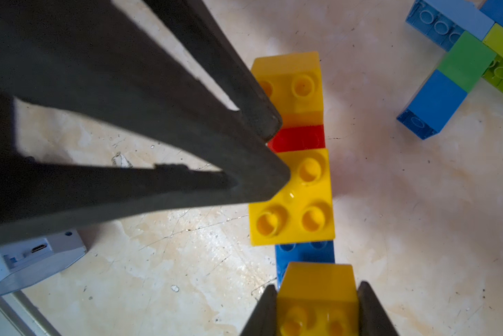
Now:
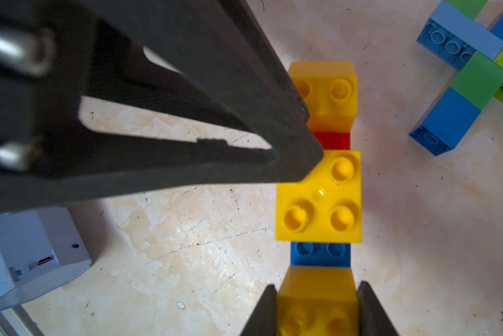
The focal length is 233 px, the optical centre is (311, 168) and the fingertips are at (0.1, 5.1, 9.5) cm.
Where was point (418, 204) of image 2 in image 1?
[404, 187]
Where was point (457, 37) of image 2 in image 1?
[445, 16]
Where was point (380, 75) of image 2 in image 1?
[368, 58]
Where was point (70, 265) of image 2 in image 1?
[64, 252]
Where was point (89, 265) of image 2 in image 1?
[84, 252]
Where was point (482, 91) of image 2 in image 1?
[470, 73]
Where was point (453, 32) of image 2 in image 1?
[441, 12]
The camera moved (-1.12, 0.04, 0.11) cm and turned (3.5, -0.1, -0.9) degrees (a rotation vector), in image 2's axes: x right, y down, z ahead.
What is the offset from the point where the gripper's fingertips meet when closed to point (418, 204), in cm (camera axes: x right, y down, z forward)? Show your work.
In image 1: (404, 187)
Lens distortion: small
Without the rotation = (404, 187) rotated by (-3.5, 0.1, 0.9) degrees = (405, 203)
Disparity in x = 405 - 418 = -13 px
Pixels from centre = 405 - 311 = 94 px
Depth = (focal length * move right - pixels from centre * move ahead) / disparity = (233 * (-1.12) - 94 * 0.11) / (-13) = (-260.96 - 10.34) / (-13) = -271.3 / (-13) = 20.9 cm
Right of the camera: about 9.6 cm
Down from the camera: about 3.0 cm
From the fingertips = (right, down, depth) - fingertips = (9.6, 3.0, 20.9) - (0.1, 5.1, 9.5) = (9.5, -2.1, 11.4) cm
If I closed now, would that point be between the fingertips? no
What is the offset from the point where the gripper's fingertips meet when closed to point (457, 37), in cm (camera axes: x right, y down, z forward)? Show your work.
In image 1: (445, 16)
Lens distortion: small
Without the rotation = (445, 16) rotated by (-3.5, 0.1, 0.9) degrees = (443, 37)
Disparity in x = 443 - 457 = -14 px
Pixels from centre = 443 - 311 = 132 px
Depth = (focal length * move right - pixels from centre * move ahead) / disparity = (233 * (-1.12) - 132 * 0.11) / (-14) = (-260.96 - 14.52) / (-14) = -275.48 / (-14) = 19.7 cm
Right of the camera: about 12.4 cm
Down from the camera: about -10.3 cm
From the fingertips = (right, down, depth) - fingertips = (12.4, -10.3, 19.7) - (0.1, 5.1, 9.5) = (12.3, -15.4, 10.2) cm
If I closed now, would that point be between the fingertips? no
